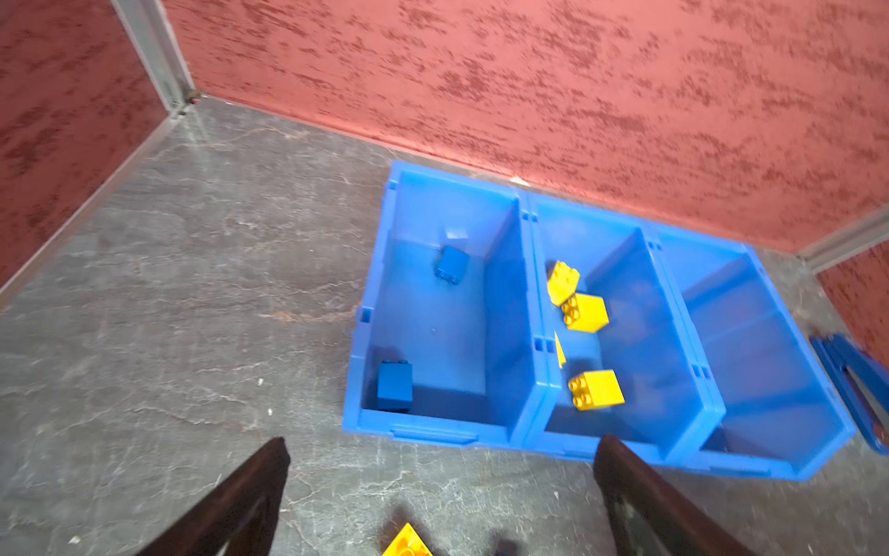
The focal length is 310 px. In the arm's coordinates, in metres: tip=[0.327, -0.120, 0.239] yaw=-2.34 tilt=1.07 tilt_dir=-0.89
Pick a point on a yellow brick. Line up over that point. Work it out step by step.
Yellow brick: at (563, 281)
Spot straight below the gripper: (382, 487)
Offset right in the picture ≈ 0.202 m
Offset up in the picture ≈ 0.204 m
Picture right, in the arm's axes = (cos(yaw), sin(yaw)) = (cos(-2.34), sin(-2.34)) = (-0.696, -0.718)
Picture up, in the arm's axes = (-sin(yaw), cos(yaw)) = (0.718, -0.696)
Move = offset right × picture right + offset up × picture up = 0.202 × (-0.696, -0.718) + 0.204 × (0.718, -0.696) = (0.006, -0.287) m
Goal = tip + move = (0.327, -0.120) + (0.006, -0.287) = (0.333, -0.407) m
Length of the move = √(0.006² + (-0.287)²) = 0.287 m
Lined up to begin with (within 0.02 m)? 0.287 ≥ 0.02, so no
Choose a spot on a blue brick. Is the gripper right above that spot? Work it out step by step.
Blue brick: at (396, 373)
Spot straight below the gripper: (382, 487)
Offset right in the picture ≈ 0.002 m
Offset up in the picture ≈ 0.084 m
Picture right, in the arm's axes = (cos(yaw), sin(yaw)) = (cos(-2.34), sin(-2.34)) = (-0.696, -0.718)
Picture up, in the arm's axes = (-sin(yaw), cos(yaw)) = (0.718, -0.696)
Move = offset right × picture right + offset up × picture up = 0.002 × (-0.696, -0.718) + 0.084 × (0.718, -0.696) = (0.059, -0.060) m
Goal = tip + move = (0.327, -0.120) + (0.059, -0.060) = (0.386, -0.180) m
Length of the move = √(0.059² + (-0.060)²) = 0.084 m
Lined up (within 0.02 m)? 0.084 ≥ 0.02, so no
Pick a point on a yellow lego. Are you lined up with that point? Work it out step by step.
Yellow lego: at (594, 387)
Spot straight below the gripper: (382, 487)
Offset right in the picture ≈ 0.214 m
Offset up in the picture ≈ 0.084 m
Picture right, in the arm's axes = (cos(yaw), sin(yaw)) = (cos(-2.34), sin(-2.34)) = (-0.696, -0.718)
Picture up, in the arm's axes = (-sin(yaw), cos(yaw)) = (0.718, -0.696)
Move = offset right × picture right + offset up × picture up = 0.214 × (-0.696, -0.718) + 0.084 × (0.718, -0.696) = (-0.089, -0.212) m
Goal = tip + move = (0.327, -0.120) + (-0.089, -0.212) = (0.238, -0.332) m
Length of the move = √((-0.089)² + (-0.212)²) = 0.230 m
Lined up (within 0.02 m)? 0.230 ≥ 0.02, so no
